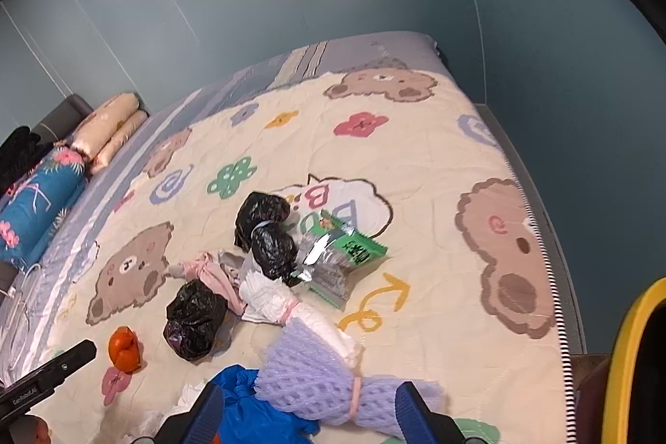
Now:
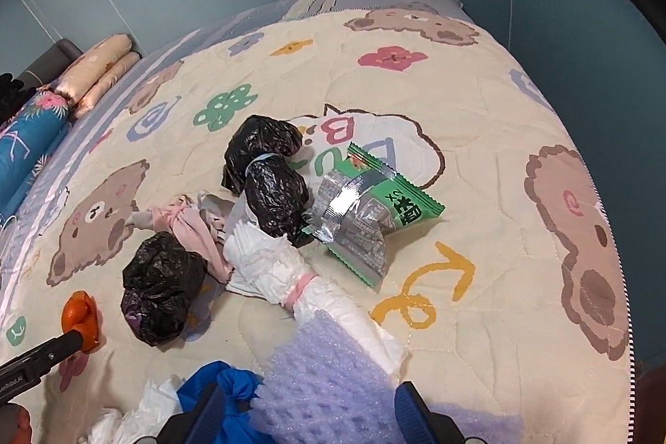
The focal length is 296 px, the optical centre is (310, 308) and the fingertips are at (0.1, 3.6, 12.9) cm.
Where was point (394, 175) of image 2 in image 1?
[351, 231]
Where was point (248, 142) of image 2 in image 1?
[251, 213]
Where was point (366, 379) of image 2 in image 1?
[325, 359]
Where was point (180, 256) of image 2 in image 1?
[209, 295]
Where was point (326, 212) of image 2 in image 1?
[304, 261]
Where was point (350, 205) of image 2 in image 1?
[319, 255]
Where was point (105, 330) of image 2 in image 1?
[145, 356]
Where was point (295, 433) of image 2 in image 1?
[282, 397]
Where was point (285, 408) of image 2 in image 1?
[275, 381]
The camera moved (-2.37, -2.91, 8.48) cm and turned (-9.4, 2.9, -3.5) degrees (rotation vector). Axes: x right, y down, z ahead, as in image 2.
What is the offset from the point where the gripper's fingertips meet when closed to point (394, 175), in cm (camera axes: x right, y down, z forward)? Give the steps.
Same point in image 1: (351, 231)
Lens distortion: too large to triangulate
Depth by eye ≈ 17.3 cm
Right of the camera ≈ 5.4 cm
Down from the camera ≈ -8.6 cm
From the fingertips = (right, down, depth) - fingertips = (5.4, -8.6, 17.3) - (0.1, 3.6, 12.9) = (5.3, -12.2, 4.4) cm
Would the fingertips close on that exact spot? no
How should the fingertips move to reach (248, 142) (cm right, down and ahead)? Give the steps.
Same point in image 1: (251, 213)
Lens distortion: too large to triangulate
Depth by eye ≈ 20.3 cm
Right of the camera ≈ -4.9 cm
Down from the camera ≈ -13.1 cm
From the fingertips = (right, down, depth) - fingertips = (-4.9, -13.1, 20.3) - (0.1, 3.6, 12.9) = (-5.0, -16.7, 7.4) cm
Would the fingertips close on that exact spot? no
